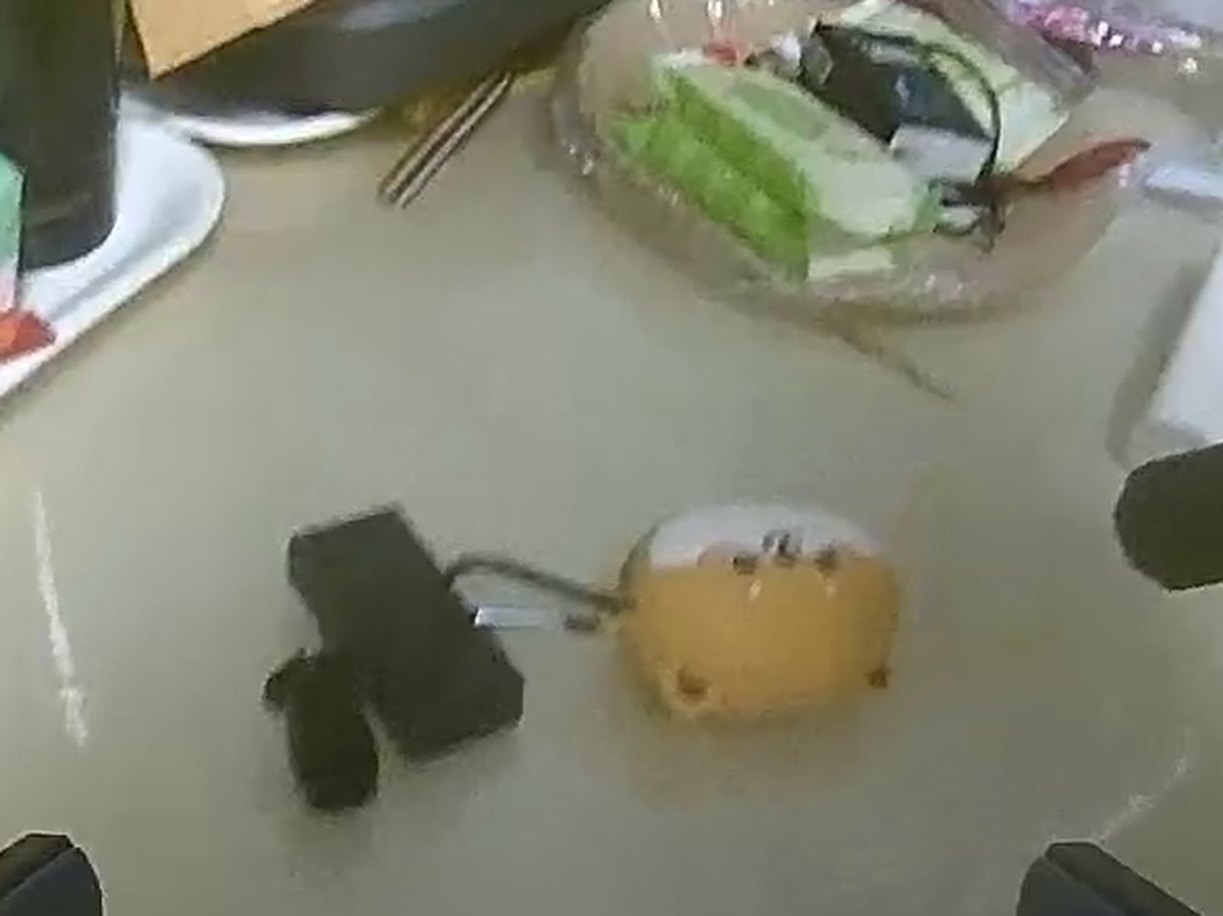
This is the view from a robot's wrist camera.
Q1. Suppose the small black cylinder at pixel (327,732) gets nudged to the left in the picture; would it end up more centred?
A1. no

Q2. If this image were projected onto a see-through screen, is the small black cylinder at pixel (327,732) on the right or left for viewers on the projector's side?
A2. left

